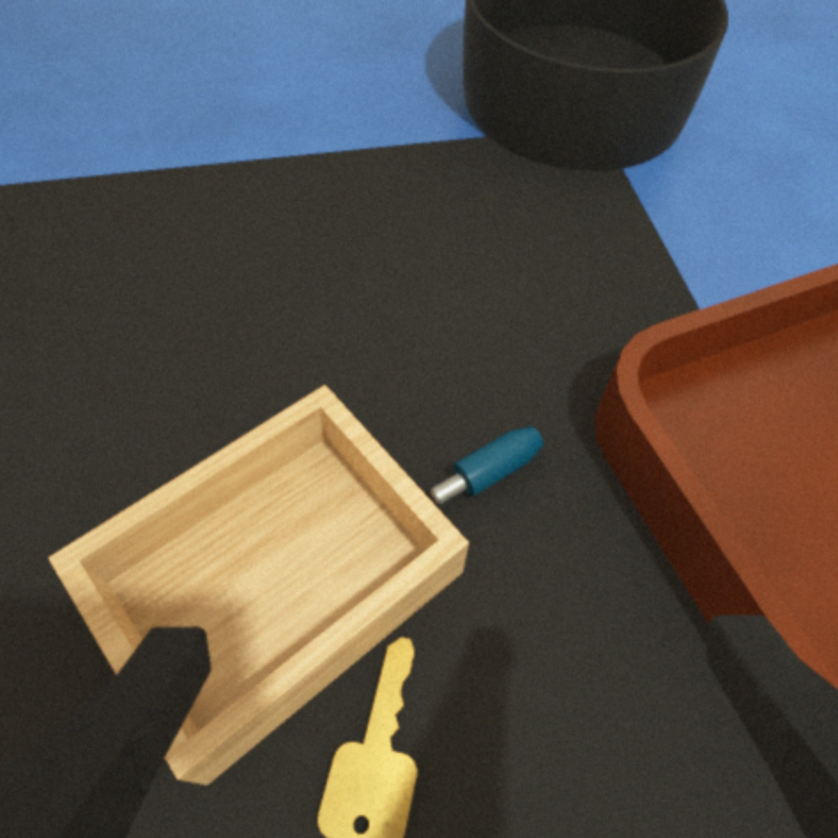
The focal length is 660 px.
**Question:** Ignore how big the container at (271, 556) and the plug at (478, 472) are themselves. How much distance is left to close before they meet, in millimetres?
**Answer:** 6 millimeters.

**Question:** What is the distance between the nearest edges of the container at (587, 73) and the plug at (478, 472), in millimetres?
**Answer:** 138 millimeters.

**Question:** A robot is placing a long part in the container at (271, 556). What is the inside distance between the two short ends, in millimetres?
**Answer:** 72 millimeters.

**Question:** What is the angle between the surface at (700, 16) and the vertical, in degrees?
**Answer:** 1°.

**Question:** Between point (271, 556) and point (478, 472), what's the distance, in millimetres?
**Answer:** 64 millimeters.

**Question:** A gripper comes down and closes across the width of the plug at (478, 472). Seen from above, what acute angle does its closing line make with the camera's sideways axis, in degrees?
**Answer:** 56°.

